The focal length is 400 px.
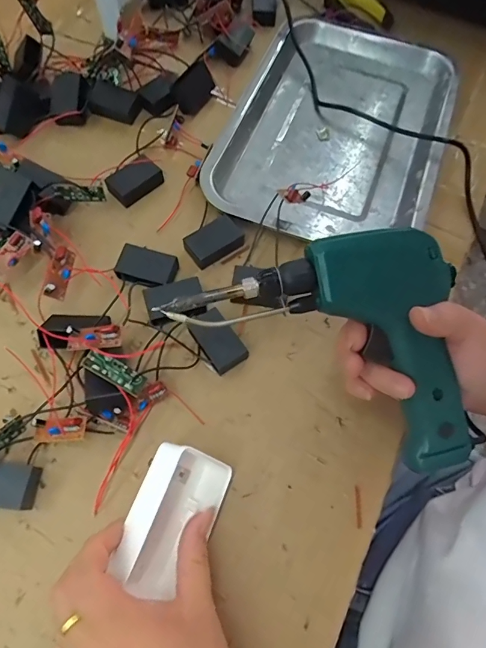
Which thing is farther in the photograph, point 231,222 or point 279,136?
point 279,136

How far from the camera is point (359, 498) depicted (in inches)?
11.61

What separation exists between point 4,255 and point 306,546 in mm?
324

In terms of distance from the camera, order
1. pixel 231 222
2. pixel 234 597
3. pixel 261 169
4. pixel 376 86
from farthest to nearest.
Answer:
pixel 376 86 > pixel 261 169 > pixel 231 222 > pixel 234 597

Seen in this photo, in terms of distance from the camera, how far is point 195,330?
1.098 feet

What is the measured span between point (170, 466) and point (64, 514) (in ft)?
0.325

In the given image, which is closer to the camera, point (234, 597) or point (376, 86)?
point (234, 597)

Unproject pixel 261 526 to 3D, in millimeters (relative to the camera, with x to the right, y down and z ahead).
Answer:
(13, 144, 287)

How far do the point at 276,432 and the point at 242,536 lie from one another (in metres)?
0.076

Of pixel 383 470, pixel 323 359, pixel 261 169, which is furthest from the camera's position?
pixel 261 169

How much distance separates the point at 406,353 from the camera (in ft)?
0.883

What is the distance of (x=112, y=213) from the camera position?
386 millimetres

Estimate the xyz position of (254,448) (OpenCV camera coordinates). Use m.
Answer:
(0.009, 0.094, 0.307)

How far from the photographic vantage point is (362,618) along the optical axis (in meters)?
0.339

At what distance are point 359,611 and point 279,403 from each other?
0.644 ft

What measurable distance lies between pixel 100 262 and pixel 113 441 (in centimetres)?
16.0

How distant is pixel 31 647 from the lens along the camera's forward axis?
25.5 cm

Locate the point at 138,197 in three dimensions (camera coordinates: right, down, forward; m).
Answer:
(-0.101, -0.122, 0.390)

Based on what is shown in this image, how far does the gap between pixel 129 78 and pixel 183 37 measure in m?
0.119

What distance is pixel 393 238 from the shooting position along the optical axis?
256 mm

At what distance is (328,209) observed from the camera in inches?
15.50

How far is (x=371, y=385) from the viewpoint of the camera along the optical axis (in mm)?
277
